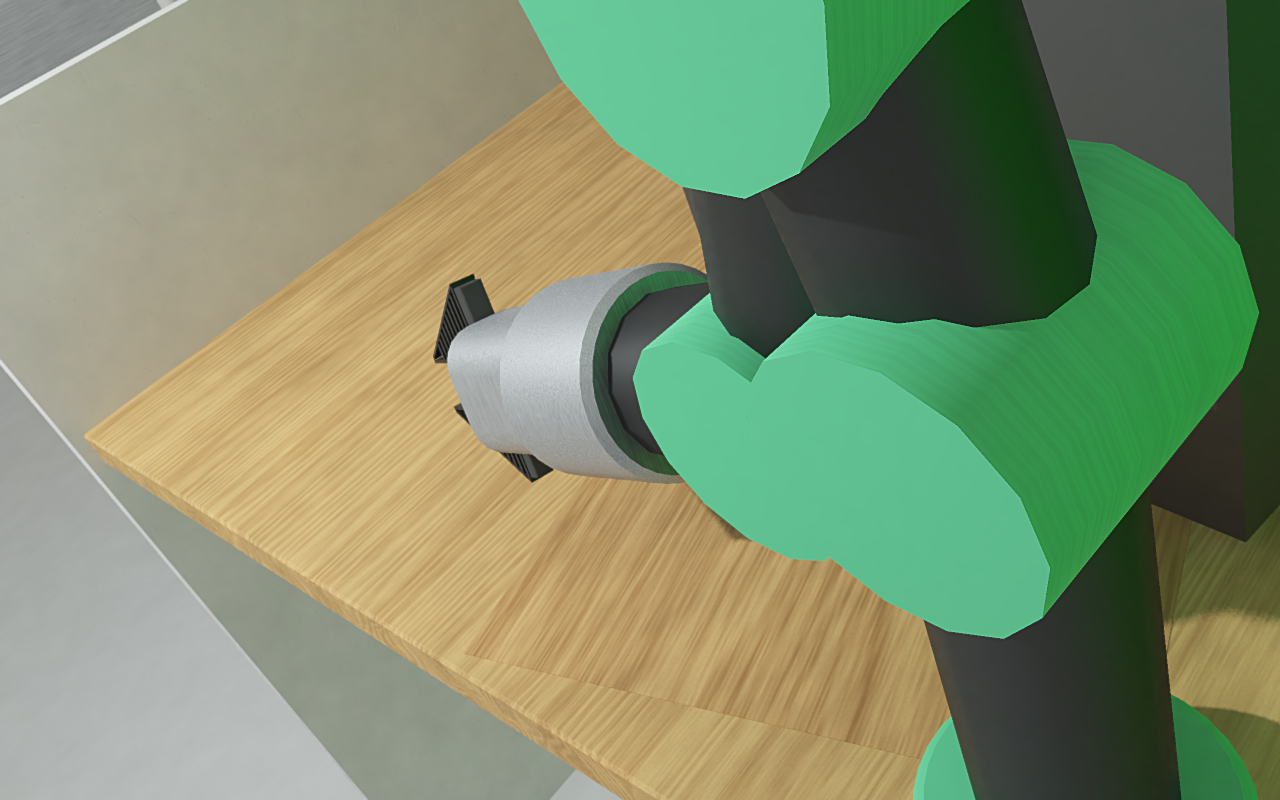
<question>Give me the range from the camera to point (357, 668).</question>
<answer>1.062 metres</answer>
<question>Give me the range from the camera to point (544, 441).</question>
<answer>0.393 metres</answer>
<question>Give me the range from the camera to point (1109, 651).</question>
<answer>0.260 metres</answer>
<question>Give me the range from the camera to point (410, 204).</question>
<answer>0.976 metres</answer>
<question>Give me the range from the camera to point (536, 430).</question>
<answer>0.392 metres</answer>
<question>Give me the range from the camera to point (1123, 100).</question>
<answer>0.352 metres</answer>
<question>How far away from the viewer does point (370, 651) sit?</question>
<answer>1.068 metres</answer>
